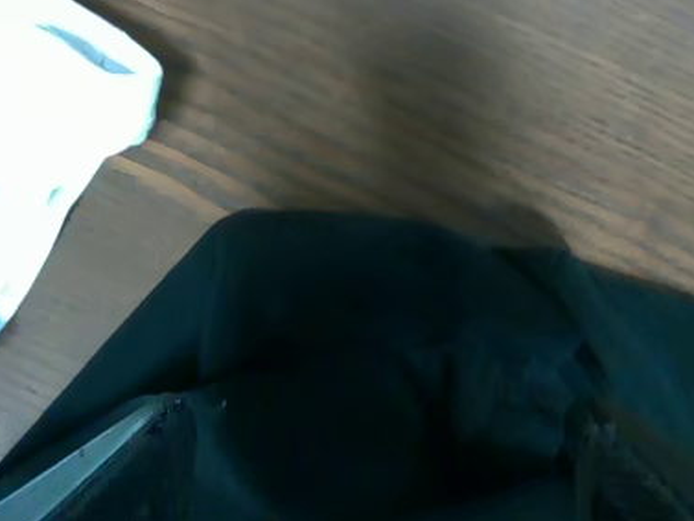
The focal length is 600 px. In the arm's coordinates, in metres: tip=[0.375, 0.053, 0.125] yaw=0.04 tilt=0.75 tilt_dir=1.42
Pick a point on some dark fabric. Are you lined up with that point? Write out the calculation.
Dark fabric: at (416, 370)
Going straight down, the gripper lands at: (314, 403)
Error right in the picture ≈ 0.037 m
Error up in the picture ≈ 0.012 m
Picture right, in the arm's axes = (cos(yaw), sin(yaw)) = (cos(0.04), sin(0.04)) = (0.999, 0.040)
Picture up, in the arm's axes = (-sin(yaw), cos(yaw)) = (-0.040, 0.999)
Move = error right × picture right + error up × picture up = 0.037 × (0.999, 0.040) + 0.012 × (-0.040, 0.999) = (0.036, 0.013) m
New position = tip + move = (0.375, 0.053) + (0.036, 0.013) = (0.411, 0.066) m
Length of the move = √(0.036² + 0.013²) = 0.038 m
Lined up (within 0.02 m)? 0.038 ≥ 0.02, so no
